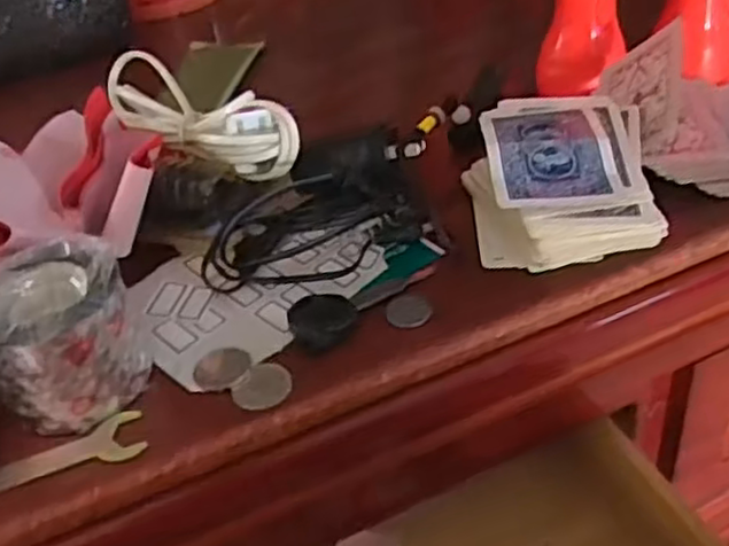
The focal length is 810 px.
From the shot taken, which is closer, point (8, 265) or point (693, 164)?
point (8, 265)

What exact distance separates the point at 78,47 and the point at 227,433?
0.387m

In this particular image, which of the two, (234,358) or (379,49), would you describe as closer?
(234,358)

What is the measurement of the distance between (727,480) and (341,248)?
1.721 feet

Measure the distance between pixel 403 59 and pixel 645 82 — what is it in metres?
0.761

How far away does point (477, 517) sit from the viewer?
1.725ft

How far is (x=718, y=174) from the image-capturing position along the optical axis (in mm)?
390

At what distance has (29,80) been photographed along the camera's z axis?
1.924 ft

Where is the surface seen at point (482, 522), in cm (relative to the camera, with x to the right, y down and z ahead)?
(7.7, 16.3, 52.4)

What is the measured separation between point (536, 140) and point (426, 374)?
0.126m

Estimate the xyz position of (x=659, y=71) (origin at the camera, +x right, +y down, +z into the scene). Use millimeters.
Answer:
(155, -106, 418)

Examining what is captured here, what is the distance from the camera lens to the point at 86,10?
59.0 centimetres

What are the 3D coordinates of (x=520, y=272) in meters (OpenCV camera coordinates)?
(0.073, 0.000, 0.372)

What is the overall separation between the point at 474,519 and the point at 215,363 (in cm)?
25.6

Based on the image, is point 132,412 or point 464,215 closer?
point 132,412

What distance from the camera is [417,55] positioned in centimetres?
114.5

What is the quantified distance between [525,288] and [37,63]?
409mm

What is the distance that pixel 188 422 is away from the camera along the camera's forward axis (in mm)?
323

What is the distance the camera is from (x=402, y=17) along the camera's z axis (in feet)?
3.661

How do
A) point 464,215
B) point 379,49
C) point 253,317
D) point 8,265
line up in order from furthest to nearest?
point 379,49, point 464,215, point 253,317, point 8,265

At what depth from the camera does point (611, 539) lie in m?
0.499

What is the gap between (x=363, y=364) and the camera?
1.107 ft

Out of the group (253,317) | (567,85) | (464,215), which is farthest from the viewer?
(567,85)
